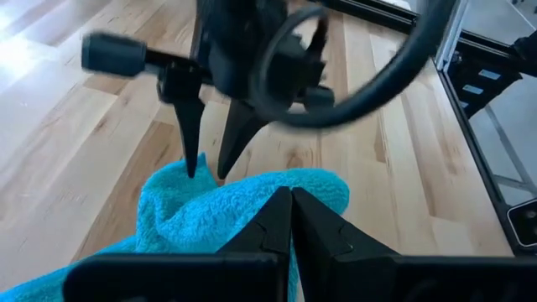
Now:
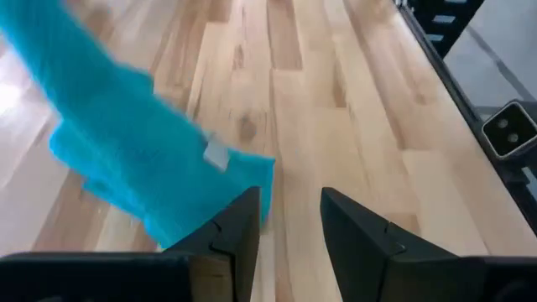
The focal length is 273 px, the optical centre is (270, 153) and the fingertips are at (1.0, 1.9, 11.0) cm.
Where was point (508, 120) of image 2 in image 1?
[534, 212]
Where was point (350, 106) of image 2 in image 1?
[389, 163]
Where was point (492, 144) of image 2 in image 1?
[516, 232]
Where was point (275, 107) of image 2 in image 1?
[321, 148]
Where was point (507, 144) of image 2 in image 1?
[532, 236]
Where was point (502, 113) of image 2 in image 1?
[528, 205]
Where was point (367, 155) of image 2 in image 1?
[400, 214]
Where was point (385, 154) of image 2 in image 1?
[418, 217]
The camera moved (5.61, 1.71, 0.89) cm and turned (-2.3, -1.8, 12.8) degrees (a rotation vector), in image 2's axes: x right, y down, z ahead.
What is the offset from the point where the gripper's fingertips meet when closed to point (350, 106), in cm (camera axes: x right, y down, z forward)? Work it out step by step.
Match in image 1: (389, 163)
Lens distortion: small
With the camera's turn undone = (389, 163) rotated by (2.3, 1.8, -12.8) degrees = (397, 124)
Shift in x = 397 - 350 = 47 px
Pixels from centre = 397 - 270 = 127 px
Depth = (focal length * move right - pixels from centre * move ahead) / shift = (273 * 5.61 - 127 * 0.89) / 47 = (1531.53 - 113.03) / 47 = 1418.5 / 47 = 30.2 cm
Right of the camera = (x - centre x) * depth / focal length = (350 - 270) * 30.2 / 273 = 8.8 cm
Down from the camera = (y - centre y) * depth / focal length = (106 - 153) * 30.2 / 273 = -5.2 cm
Offset = (right, down, depth) - fingertips = (8.8, -5.2, 30.2) - (1.0, 1.9, 11.0) = (7.8, -7.1, 19.2) cm
Between the fingers? no
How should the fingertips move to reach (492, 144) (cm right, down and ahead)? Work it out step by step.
Match in image 1: (516, 232)
Lens distortion: small
With the camera's turn undone = (516, 232) rotated by (2.3, 1.8, -12.8) degrees = (541, 164)
Shift in x = 541 - 492 = 49 px
Pixels from centre = 541 - 270 = 271 px
Depth = (focal length * move right - pixels from centre * move ahead) / shift = (273 * 5.61 - 271 * 0.89) / 49 = (1531.53 - 241.19) / 49 = 1290.34 / 49 = 26.3 cm
Right of the camera: about 21.7 cm
Down from the camera: about -0.8 cm
Offset = (right, down, depth) - fingertips = (21.7, -0.8, 26.3) - (1.0, 1.9, 11.0) = (20.7, -2.7, 15.3) cm
Between the fingers? no
